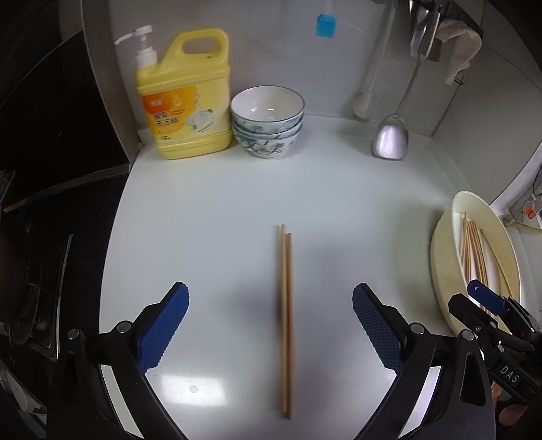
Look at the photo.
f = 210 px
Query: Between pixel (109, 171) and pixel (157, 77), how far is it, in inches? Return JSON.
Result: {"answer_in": 8.9}
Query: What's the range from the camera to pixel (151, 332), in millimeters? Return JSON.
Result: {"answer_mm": 65}
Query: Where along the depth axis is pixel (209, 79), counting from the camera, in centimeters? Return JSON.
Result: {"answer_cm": 22.5}
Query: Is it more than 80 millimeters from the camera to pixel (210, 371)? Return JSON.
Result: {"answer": true}
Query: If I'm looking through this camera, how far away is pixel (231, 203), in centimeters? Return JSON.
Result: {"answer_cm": 29.9}
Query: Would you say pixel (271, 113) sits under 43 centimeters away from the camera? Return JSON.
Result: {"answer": true}
